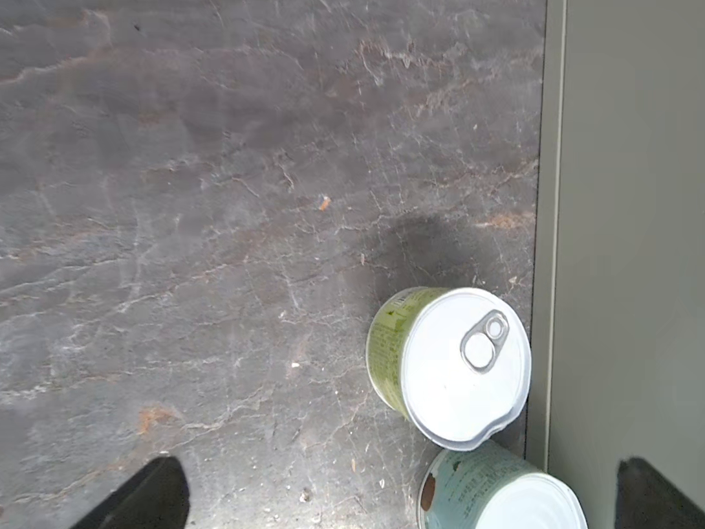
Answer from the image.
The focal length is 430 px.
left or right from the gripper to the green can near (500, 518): Right
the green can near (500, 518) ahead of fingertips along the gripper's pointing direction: 0.08 metres
